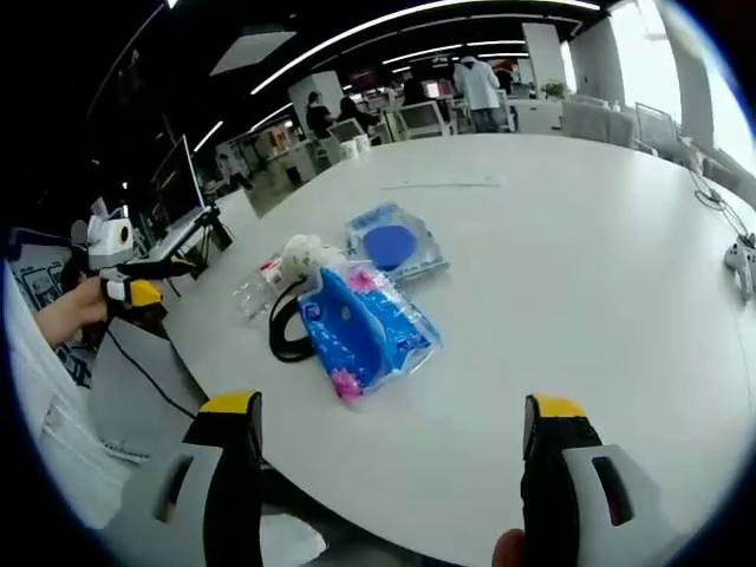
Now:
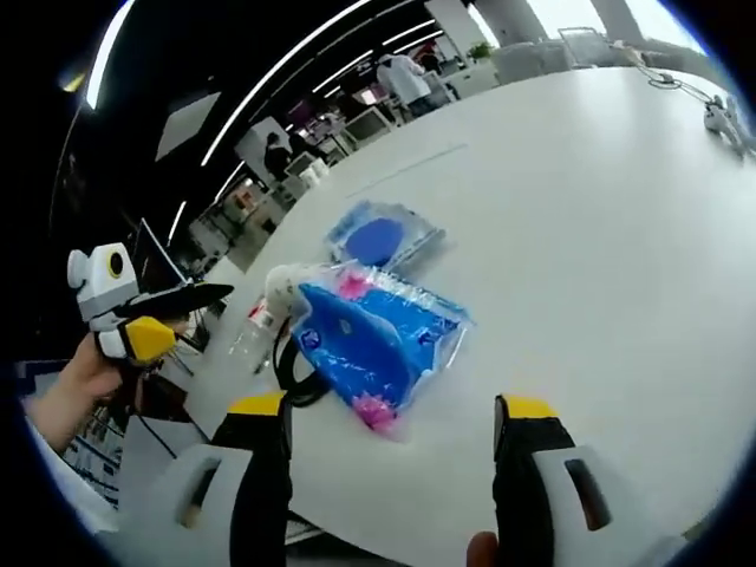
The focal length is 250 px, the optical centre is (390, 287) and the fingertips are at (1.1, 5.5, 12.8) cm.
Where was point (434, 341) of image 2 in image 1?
[408, 350]
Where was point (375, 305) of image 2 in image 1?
[373, 304]
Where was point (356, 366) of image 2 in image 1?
[343, 346]
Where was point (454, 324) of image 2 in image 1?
[427, 342]
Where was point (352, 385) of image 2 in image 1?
[336, 359]
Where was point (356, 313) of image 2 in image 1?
[357, 306]
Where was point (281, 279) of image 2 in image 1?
[301, 249]
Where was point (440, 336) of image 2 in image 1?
[414, 347]
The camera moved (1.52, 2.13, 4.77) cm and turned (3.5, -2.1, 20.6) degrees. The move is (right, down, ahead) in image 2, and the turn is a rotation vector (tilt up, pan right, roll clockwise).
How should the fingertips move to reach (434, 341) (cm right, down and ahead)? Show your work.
Same point in image 1: (408, 350)
Lens distortion: small
With the camera's turn undone = (408, 350) rotated by (-3.5, 2.1, -20.6) degrees = (442, 354)
Disparity in y = 354 − 341 = 13 px
Pixels from centre = 354 − 287 = 67 px
Depth = (focal length × move down − pixels from centre × move ahead) ÷ disparity = (250 × 2.13 − 67 × 4.77) ÷ 13 = (532.5 − 319.59) ÷ 13 = 212.91 ÷ 13 = 16.4 cm
Right of the camera ≈ 3.0 cm
Down from the camera ≈ 3.6 cm
From the fingertips = (right, down, depth) − fingertips = (3.0, 3.6, 16.4) − (1.1, 5.5, 12.8) = (1.9, -1.9, 3.6) cm
Between the fingers? no
